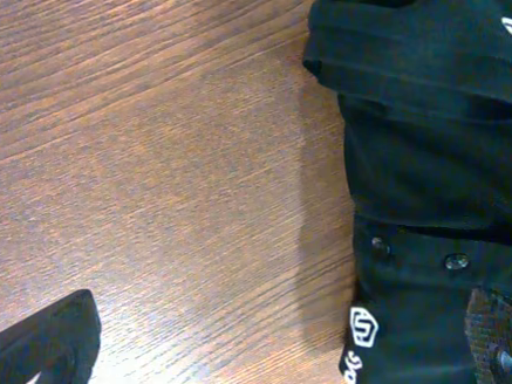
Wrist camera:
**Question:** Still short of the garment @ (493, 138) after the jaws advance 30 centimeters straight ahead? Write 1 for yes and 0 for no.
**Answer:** 0

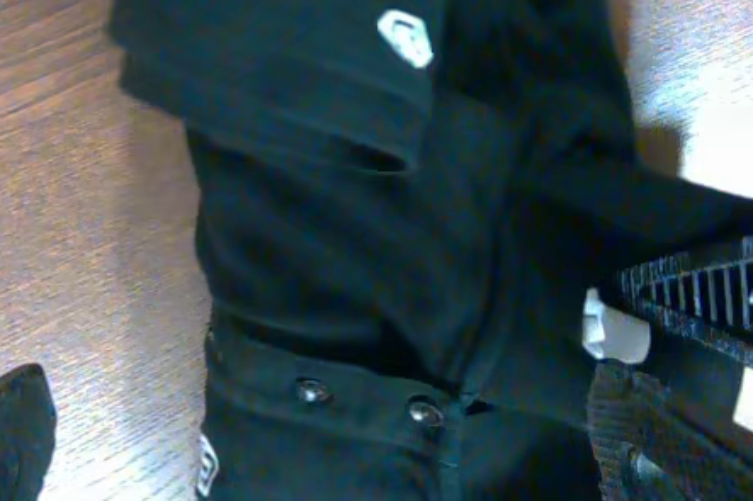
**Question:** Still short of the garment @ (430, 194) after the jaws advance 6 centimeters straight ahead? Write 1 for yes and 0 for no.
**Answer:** 1

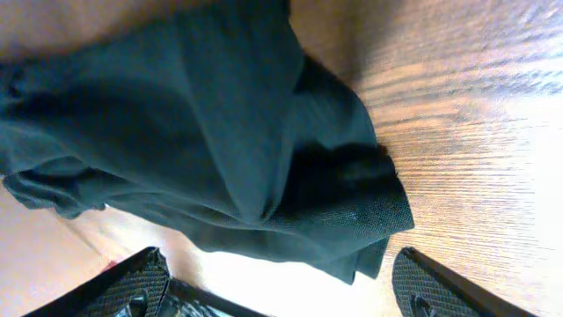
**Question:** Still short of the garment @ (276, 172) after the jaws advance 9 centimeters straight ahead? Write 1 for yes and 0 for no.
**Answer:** 0

